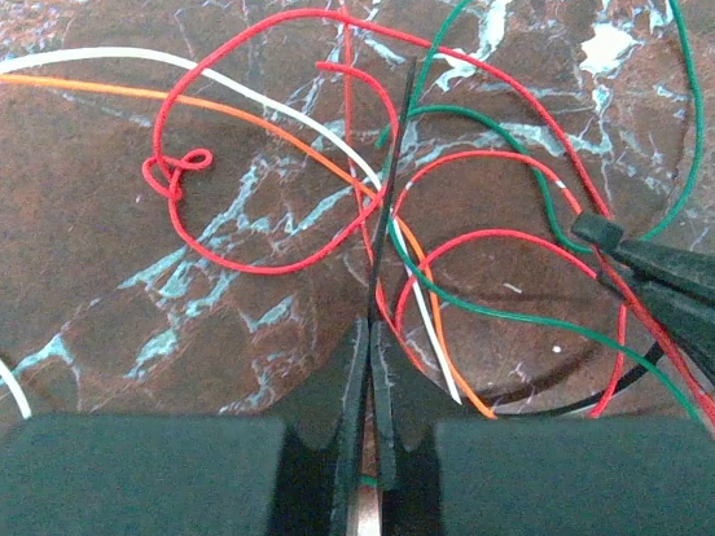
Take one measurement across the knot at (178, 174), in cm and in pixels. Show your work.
Physical size ≈ 1.1 cm
Opposite edges: (175, 158), (182, 195)
Apparent size = √((182 - 175)² + (195 - 158)²) = 38 px
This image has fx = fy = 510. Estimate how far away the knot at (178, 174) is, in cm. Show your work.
Distance = focal length × physical size / apparent size = 510 × 1.1 / 38 = 14.8 cm
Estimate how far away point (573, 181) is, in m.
0.163
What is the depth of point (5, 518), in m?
0.029
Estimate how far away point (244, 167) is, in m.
0.152
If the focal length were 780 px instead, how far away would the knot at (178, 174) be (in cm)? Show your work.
Distance = focal length × physical size / apparent size = 780 × 1.1 / 38 = 22.6 cm
